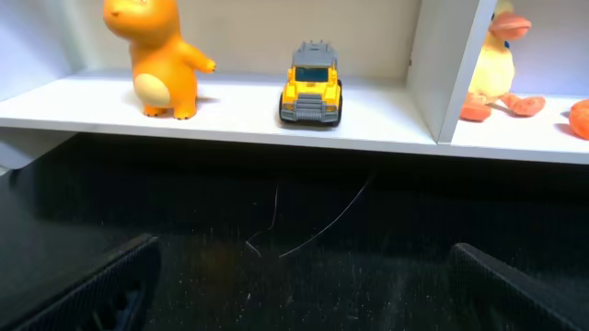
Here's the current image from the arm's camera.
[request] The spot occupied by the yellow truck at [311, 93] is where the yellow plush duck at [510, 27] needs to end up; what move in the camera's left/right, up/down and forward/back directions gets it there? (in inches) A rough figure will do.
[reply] left: 8 in / down: 3 in / back: 0 in
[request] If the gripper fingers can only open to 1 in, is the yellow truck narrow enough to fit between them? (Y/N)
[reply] N
